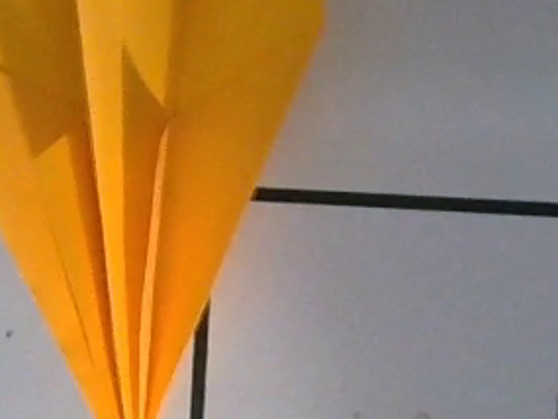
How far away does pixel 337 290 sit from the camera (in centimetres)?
21.3

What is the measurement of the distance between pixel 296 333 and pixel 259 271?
0.79 inches

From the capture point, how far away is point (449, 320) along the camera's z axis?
0.694 ft

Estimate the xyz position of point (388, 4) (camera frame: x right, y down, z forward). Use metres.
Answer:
(0.029, -0.054, 0.217)

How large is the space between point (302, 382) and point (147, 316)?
0.047 meters

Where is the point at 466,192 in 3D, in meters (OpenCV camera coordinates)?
(0.050, -0.004, 0.213)

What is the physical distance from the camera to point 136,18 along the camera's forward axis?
0.194m

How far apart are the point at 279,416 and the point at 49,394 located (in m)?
0.066

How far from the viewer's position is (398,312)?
212 mm

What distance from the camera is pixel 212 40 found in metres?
0.205

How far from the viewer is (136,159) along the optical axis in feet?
0.640

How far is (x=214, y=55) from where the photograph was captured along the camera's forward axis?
20.4 cm

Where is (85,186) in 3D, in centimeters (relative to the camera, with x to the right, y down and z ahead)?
(-4.9, -0.6, 19.5)

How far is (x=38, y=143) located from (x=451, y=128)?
0.358 feet

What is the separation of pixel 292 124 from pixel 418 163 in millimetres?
35

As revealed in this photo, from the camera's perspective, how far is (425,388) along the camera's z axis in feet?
0.691

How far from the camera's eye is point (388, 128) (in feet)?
0.705
